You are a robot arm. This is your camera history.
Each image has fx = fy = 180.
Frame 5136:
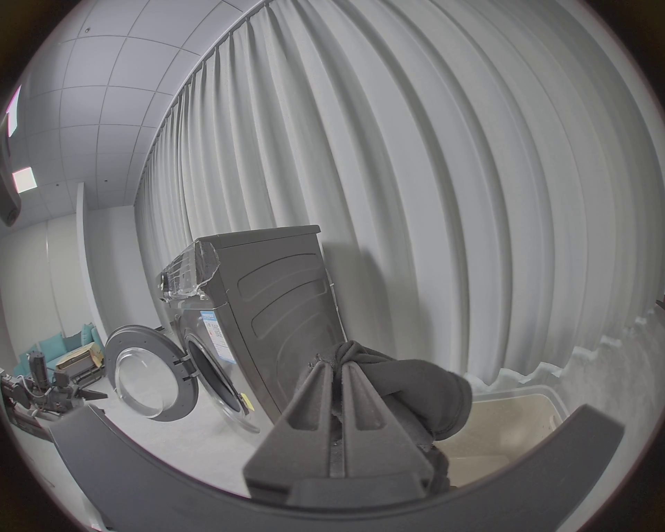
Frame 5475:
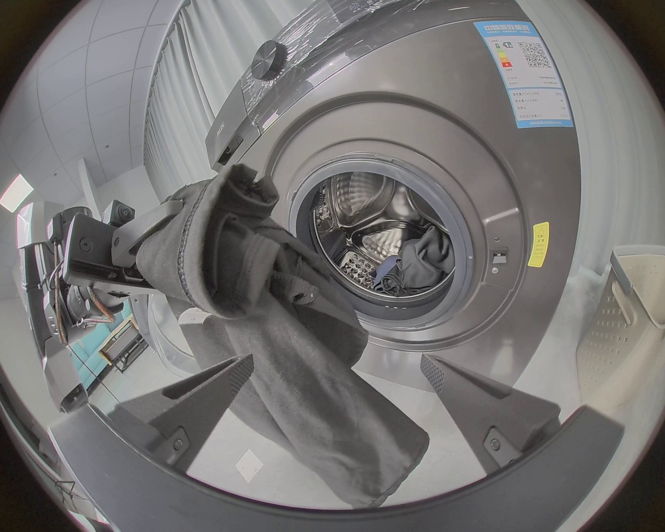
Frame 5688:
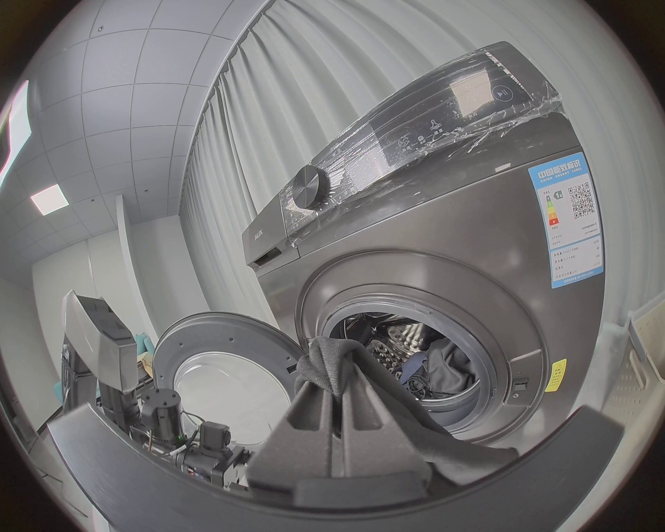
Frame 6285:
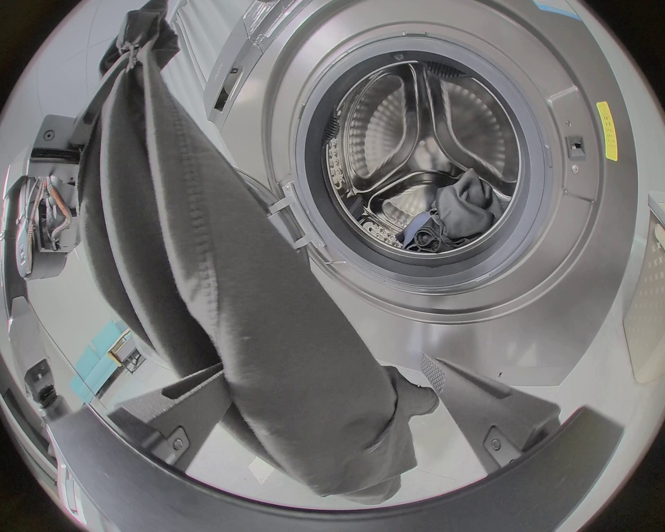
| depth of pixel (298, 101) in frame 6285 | 19.1 cm |
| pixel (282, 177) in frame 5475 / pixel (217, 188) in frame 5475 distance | 23.2 cm |
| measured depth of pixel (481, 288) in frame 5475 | 20.0 cm |
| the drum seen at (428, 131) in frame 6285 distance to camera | 32.3 cm |
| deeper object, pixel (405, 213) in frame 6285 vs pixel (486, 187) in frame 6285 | pixel (405, 213) in frame 6285 |
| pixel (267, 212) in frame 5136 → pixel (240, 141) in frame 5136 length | 47.2 cm |
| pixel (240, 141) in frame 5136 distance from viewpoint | 84.6 cm |
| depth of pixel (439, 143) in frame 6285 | 32.2 cm |
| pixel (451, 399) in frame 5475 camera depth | 6.5 cm |
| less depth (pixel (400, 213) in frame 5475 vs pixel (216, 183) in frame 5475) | pixel (216, 183) in frame 5475 |
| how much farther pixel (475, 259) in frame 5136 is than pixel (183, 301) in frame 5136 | 18.7 cm |
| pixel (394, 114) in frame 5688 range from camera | 14.5 cm |
